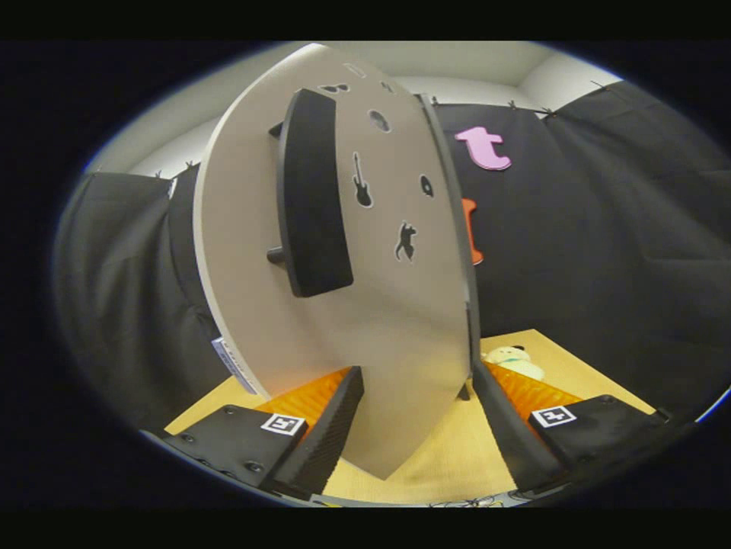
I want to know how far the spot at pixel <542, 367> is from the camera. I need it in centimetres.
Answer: Approx. 48.7 cm
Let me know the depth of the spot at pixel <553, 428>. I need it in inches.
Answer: Approx. 2.0 in
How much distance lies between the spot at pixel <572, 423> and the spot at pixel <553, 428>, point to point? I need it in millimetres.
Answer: Approx. 9 mm
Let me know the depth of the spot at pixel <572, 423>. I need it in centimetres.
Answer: Approx. 4.9 cm
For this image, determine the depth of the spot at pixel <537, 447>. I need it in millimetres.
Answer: Approx. 47 mm
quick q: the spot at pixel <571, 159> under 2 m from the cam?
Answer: Yes
